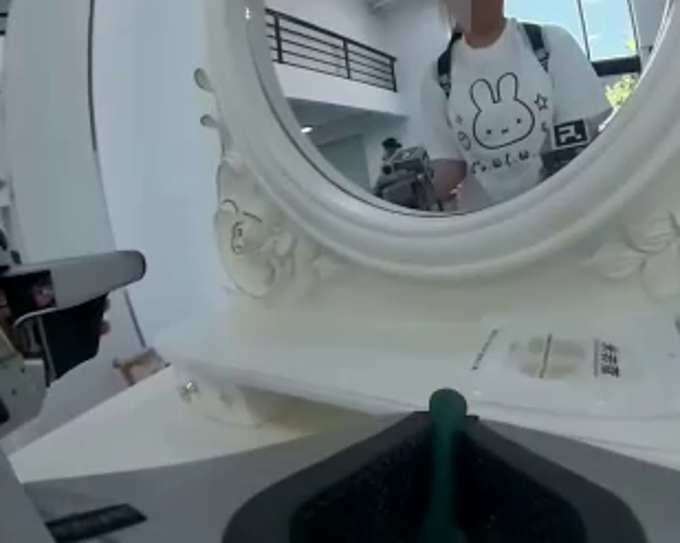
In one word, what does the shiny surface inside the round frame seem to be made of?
Glass
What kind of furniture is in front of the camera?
It looks like a white dressing table with an ornate framed mirror.
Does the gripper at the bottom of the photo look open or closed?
It looks closed, or nearly so, around a slim dark-green object.
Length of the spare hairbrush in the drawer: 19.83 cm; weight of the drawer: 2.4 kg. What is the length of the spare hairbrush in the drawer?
The spare hairbrush is 19.83 cm long.
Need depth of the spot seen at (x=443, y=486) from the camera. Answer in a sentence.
The z-distance from the camera to the spot seen at (x=443, y=486) is 96 mm.
